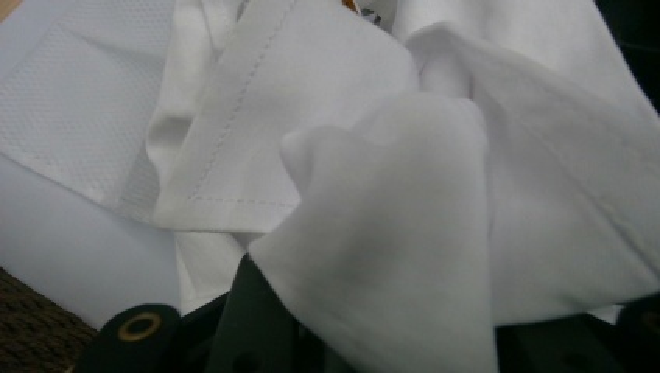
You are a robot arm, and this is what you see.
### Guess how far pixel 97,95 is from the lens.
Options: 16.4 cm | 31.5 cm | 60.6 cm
31.5 cm

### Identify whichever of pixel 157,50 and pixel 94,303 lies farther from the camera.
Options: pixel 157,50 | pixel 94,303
pixel 157,50

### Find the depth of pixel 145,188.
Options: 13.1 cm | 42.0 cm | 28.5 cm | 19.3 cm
28.5 cm

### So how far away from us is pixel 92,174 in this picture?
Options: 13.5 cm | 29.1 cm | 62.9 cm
29.1 cm

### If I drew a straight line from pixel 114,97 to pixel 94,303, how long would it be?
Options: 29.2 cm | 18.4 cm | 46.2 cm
18.4 cm

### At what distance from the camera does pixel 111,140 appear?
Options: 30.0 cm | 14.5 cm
30.0 cm

